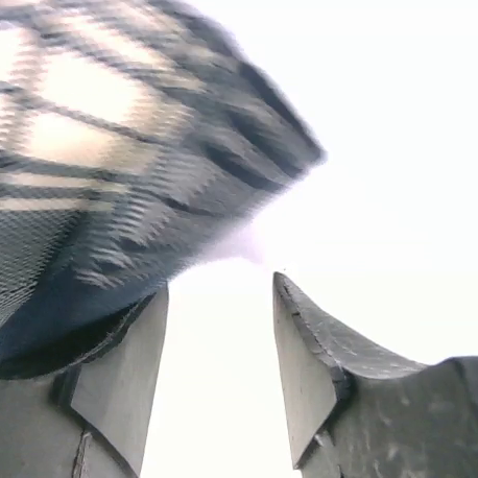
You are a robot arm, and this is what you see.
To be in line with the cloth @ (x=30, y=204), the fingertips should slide 4.8 centimeters left.
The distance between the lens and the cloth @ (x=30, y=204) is 10.7 centimeters.
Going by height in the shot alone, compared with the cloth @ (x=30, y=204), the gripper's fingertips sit lower.
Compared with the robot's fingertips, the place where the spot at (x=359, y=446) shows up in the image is lower.
